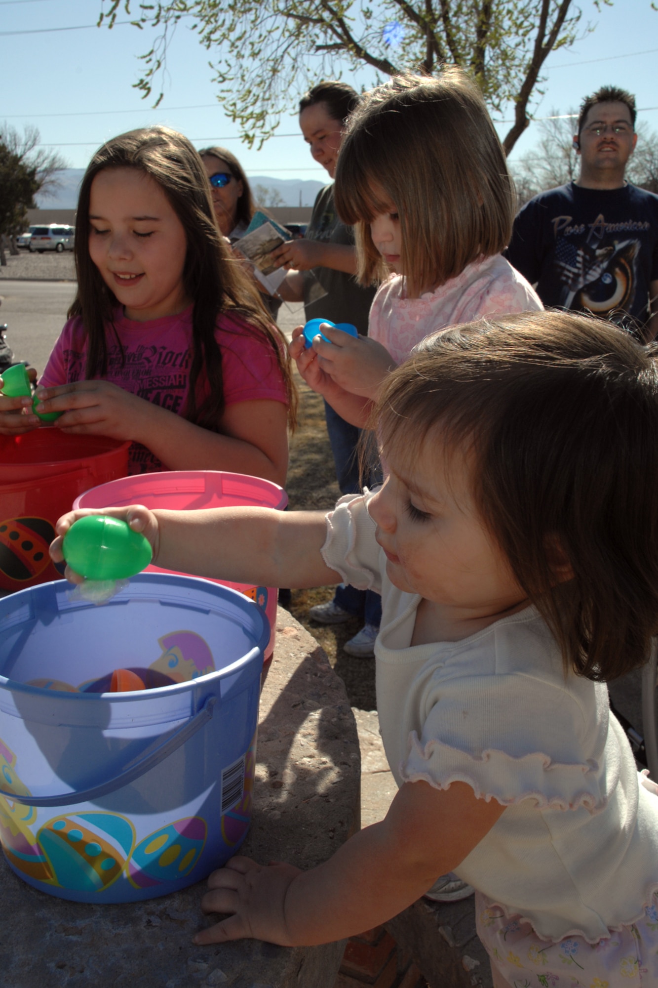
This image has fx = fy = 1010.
Prompt: Give me the direct distance from the girl with blonde bob haircut near (418,230) to the pink plastic bucket near (194,500).
Response: 13.5 inches

Prompt: Can you estimate how wide the green plastic egg near (105,548) actually is?
Response: 1.7 inches

Prompt: how long is the green plastic egg near (105,548) actually, not in the image
Response: 2.4 inches

